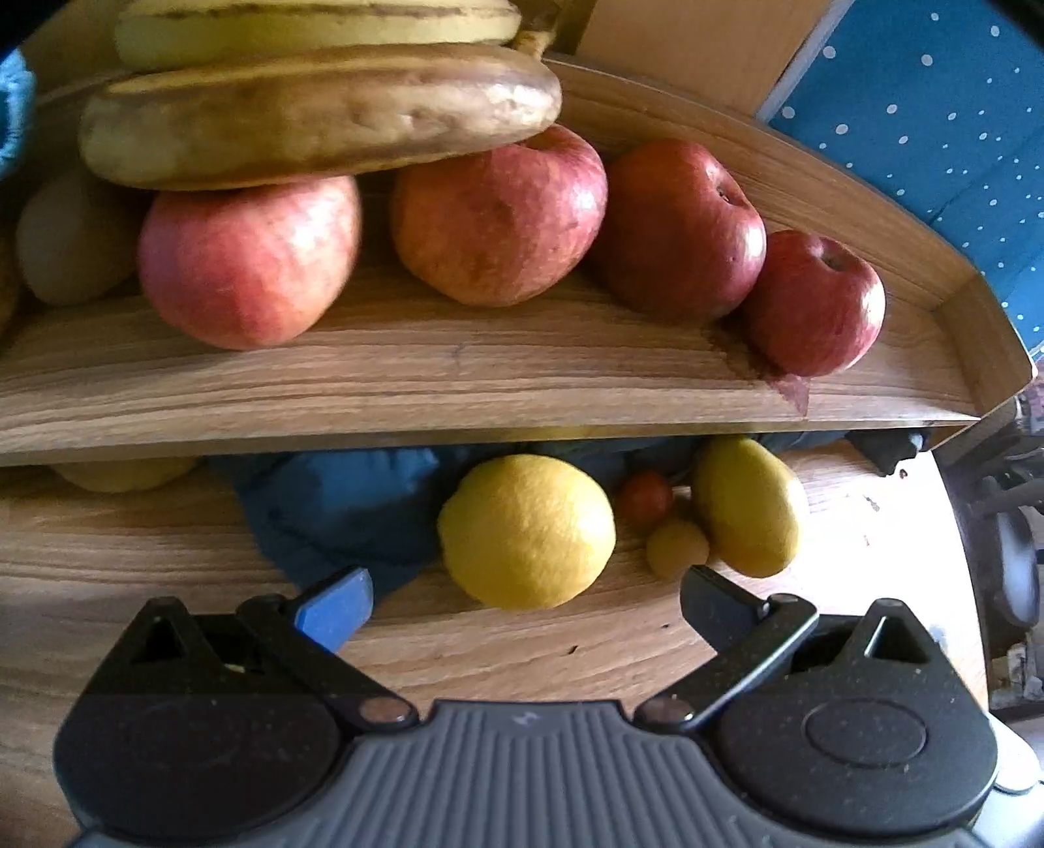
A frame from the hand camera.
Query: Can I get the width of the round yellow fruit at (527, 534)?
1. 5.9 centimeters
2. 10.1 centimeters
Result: 1.
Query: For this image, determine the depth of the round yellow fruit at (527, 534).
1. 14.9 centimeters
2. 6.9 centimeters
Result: 1.
